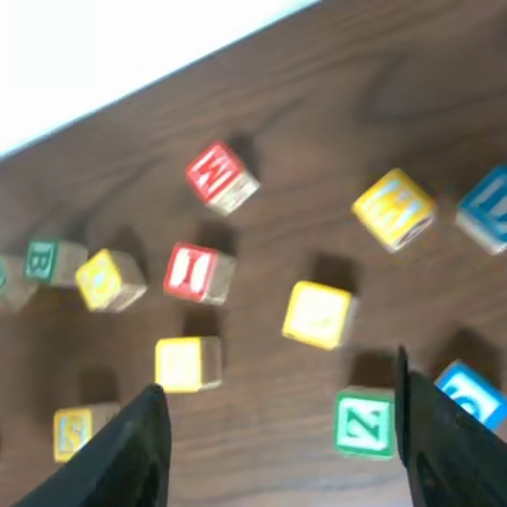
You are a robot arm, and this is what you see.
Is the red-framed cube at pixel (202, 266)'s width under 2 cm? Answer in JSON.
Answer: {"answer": false}
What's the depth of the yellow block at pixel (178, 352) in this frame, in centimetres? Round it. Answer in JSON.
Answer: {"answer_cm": 27}
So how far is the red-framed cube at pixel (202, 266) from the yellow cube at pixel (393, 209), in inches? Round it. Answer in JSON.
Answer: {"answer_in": 5}
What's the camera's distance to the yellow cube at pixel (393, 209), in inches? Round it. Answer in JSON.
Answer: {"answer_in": 10}
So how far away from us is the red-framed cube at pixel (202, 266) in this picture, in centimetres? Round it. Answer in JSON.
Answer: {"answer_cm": 28}
